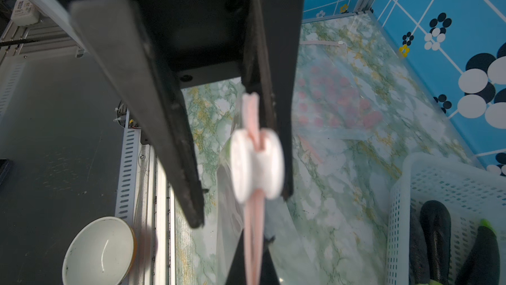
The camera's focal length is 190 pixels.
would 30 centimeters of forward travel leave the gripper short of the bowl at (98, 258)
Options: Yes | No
No
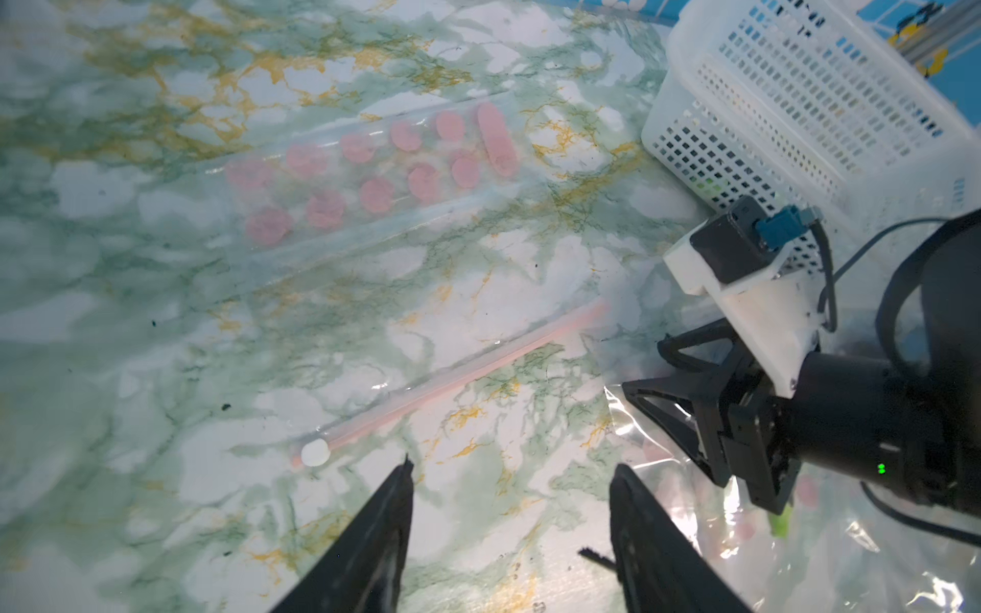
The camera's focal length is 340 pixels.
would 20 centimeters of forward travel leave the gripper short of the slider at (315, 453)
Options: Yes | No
No
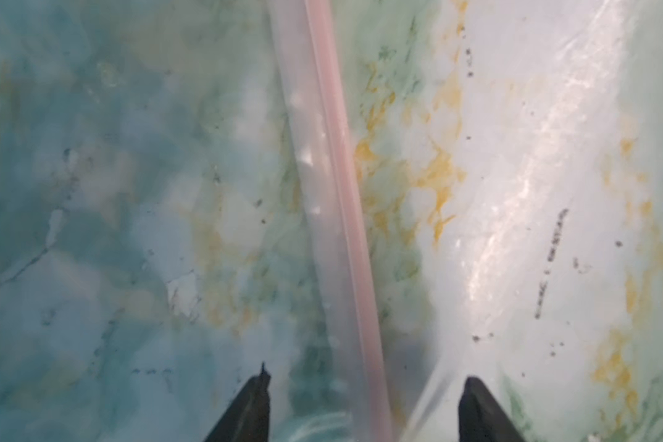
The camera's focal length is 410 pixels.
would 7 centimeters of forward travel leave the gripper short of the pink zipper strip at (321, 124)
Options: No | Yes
No
